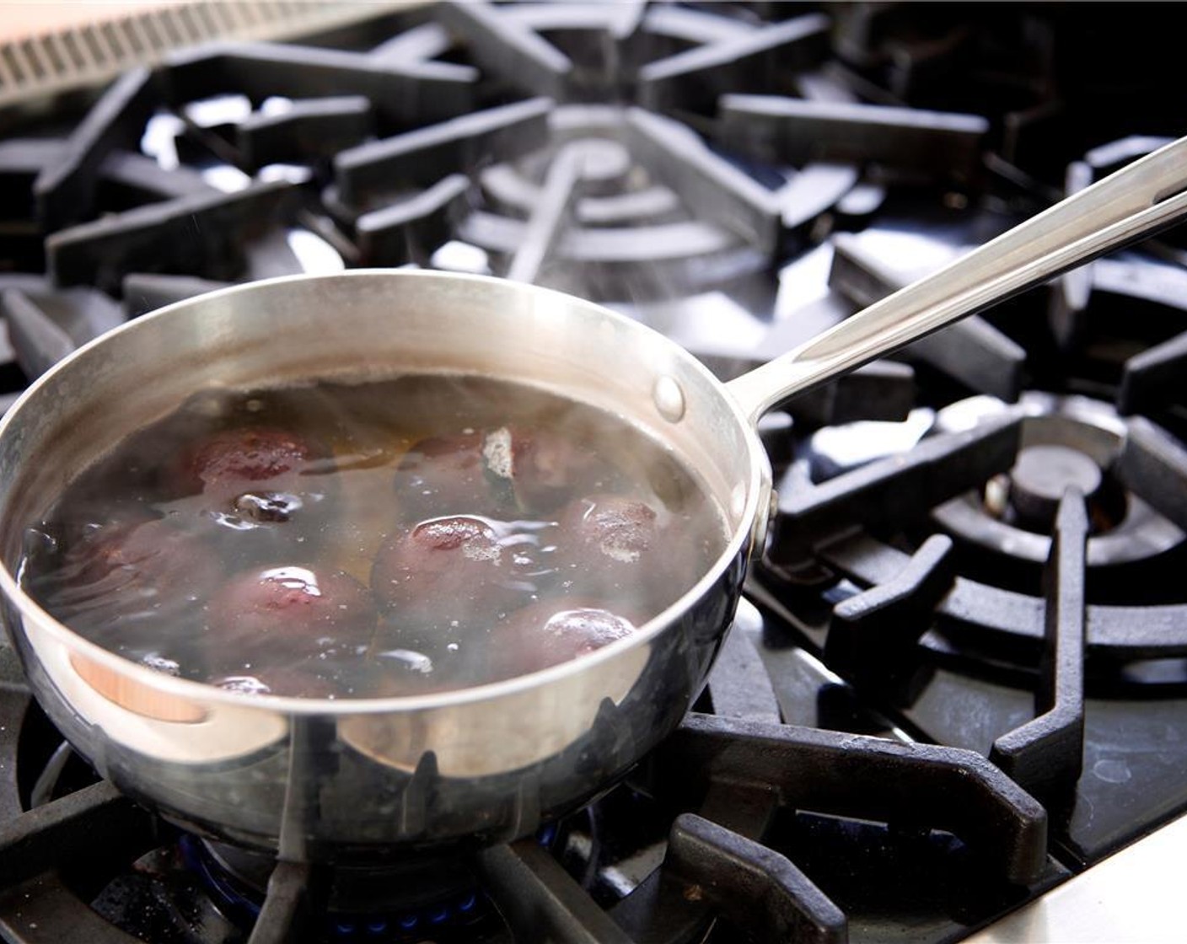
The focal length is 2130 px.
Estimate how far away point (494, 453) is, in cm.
67.9
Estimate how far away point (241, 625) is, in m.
0.595
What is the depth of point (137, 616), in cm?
60.2
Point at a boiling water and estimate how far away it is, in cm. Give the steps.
Location: (373, 536)
Endpoints: (26, 555), (719, 517)
Span in the image = sqrt((719 - 26)**2 + (555 - 517)**2) = 694 px
Actual span ~ 20.8 cm
Distance from the camera = focal length * actual span / span in the image = 2130 * 20.8 / 694 = 63.8 cm
